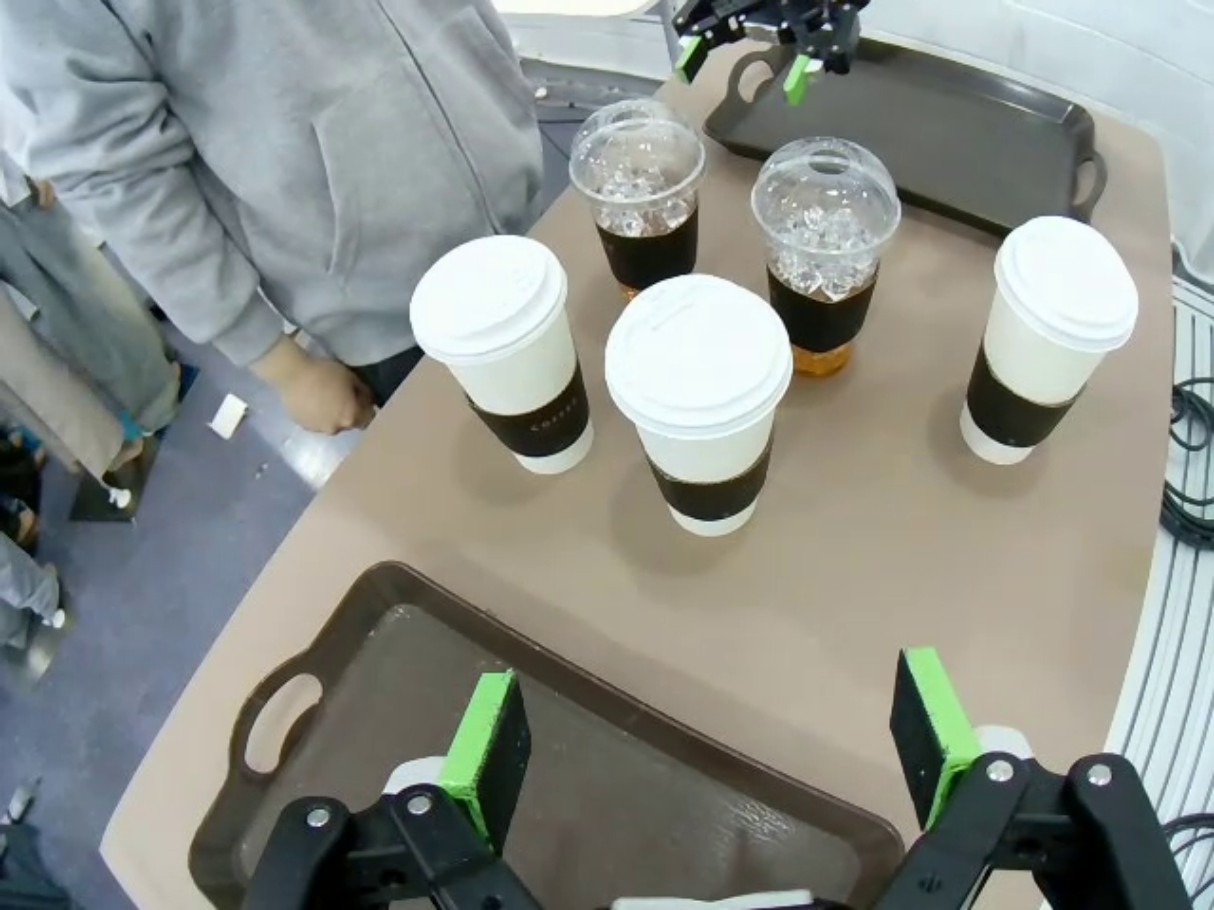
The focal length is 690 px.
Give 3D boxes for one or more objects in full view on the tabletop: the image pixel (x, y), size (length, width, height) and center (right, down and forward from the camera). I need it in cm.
- white paper coffee cup: [1065, 298]; [8.2, 7.7, 17.1]; [26.4, -5.6, 36.9] cm
- white paper coffee cup: [700, 364]; [8.4, 8.0, 16.9]; [5.6, -1.1, 38.7] cm
- white paper coffee cup: [492, 309]; [8.3, 7.1, 16.8]; [-5.3, -5.0, 43.2] cm

